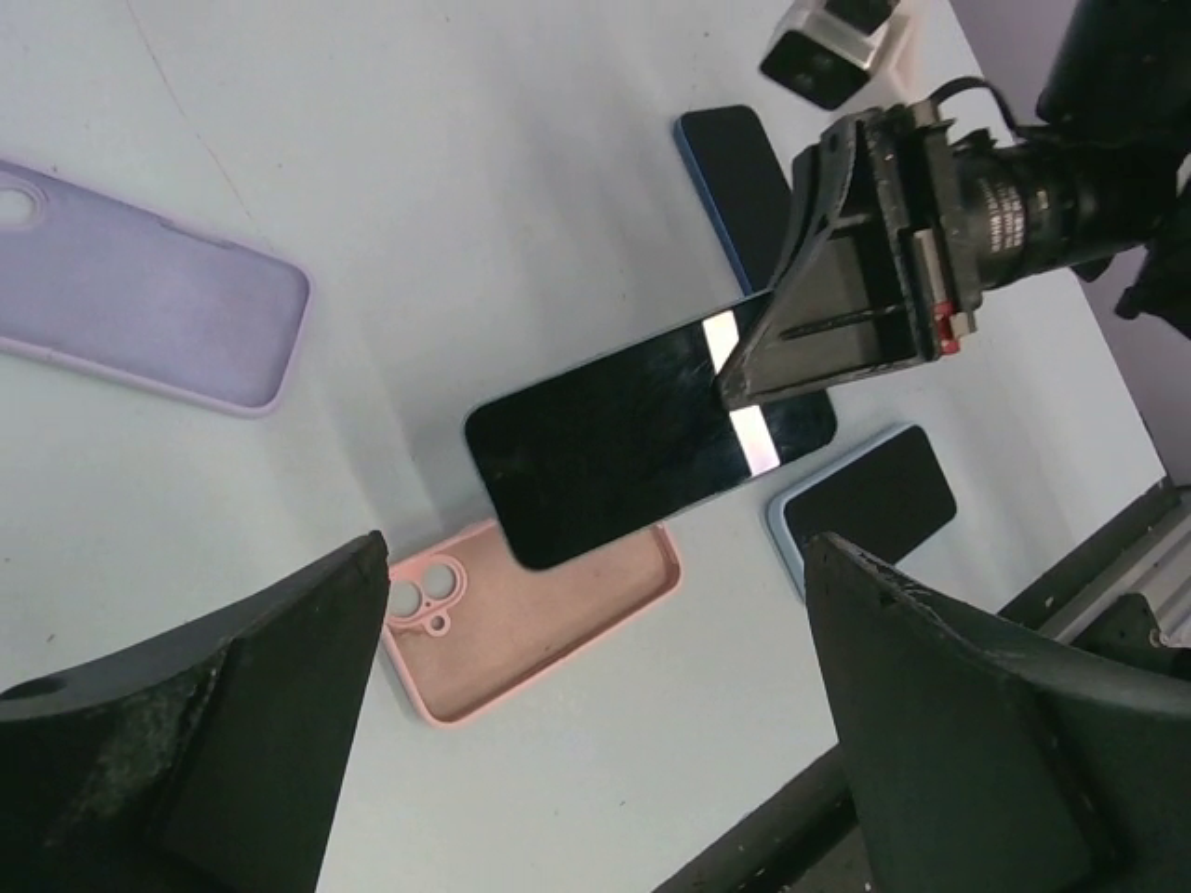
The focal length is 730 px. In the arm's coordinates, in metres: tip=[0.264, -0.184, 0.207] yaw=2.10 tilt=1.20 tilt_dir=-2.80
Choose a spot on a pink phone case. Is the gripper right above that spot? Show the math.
Pink phone case: at (490, 624)
Spot straight below the gripper: (397, 600)
Gap right in the picture ≈ 0.042 m
Gap up in the picture ≈ -0.009 m
Picture right, in the arm's axes = (cos(yaw), sin(yaw)) = (cos(2.10), sin(2.10)) = (-0.505, 0.863)
Picture up, in the arm's axes = (-sin(yaw), cos(yaw)) = (-0.863, -0.505)
Move = gap right · picture right + gap up · picture up = 0.042 · (-0.505, 0.863) + (-0.009) · (-0.863, -0.505) = (-0.013, 0.041) m
Goal = tip + move = (0.264, -0.184) + (-0.013, 0.041) = (0.251, -0.143) m
Distance to move = √((-0.013)² + 0.041²) = 0.043 m
Lined up (within 0.02 m)? 0.043 ≥ 0.02, so no
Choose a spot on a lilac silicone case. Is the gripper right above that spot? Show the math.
Lilac silicone case: at (131, 298)
Spot straight below the gripper: (397, 600)
Gap right in the picture ≈ -0.119 m
Gap up in the picture ≈ 0.118 m
Picture right, in the arm's axes = (cos(yaw), sin(yaw)) = (cos(2.10), sin(2.10)) = (-0.505, 0.863)
Picture up, in the arm's axes = (-sin(yaw), cos(yaw)) = (-0.863, -0.505)
Move = gap right · picture right + gap up · picture up = -0.119 · (-0.505, 0.863) + 0.118 · (-0.863, -0.505) = (-0.042, -0.162) m
Goal = tip + move = (0.264, -0.184) + (-0.042, -0.162) = (0.222, -0.346) m
Distance to move = √((-0.042)² + (-0.162)²) = 0.167 m
Lined up (within 0.02 m)? 0.167 ≥ 0.02, so no
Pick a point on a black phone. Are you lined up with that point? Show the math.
Black phone: at (592, 454)
Spot straight below the gripper: (397, 600)
Gap right in the picture ≈ 0.053 m
Gap up in the picture ≈ 0.051 m
Picture right, in the arm's axes = (cos(yaw), sin(yaw)) = (cos(2.10), sin(2.10)) = (-0.505, 0.863)
Picture up, in the arm's axes = (-sin(yaw), cos(yaw)) = (-0.863, -0.505)
Move = gap right · picture right + gap up · picture up = 0.053 · (-0.505, 0.863) + 0.051 · (-0.863, -0.505) = (-0.071, 0.020) m
Goal = tip + move = (0.264, -0.184) + (-0.071, 0.020) = (0.193, -0.164) m
Distance to move = √((-0.071)² + 0.020²) = 0.074 m
Lined up (within 0.02 m)? 0.074 ≥ 0.02, so no
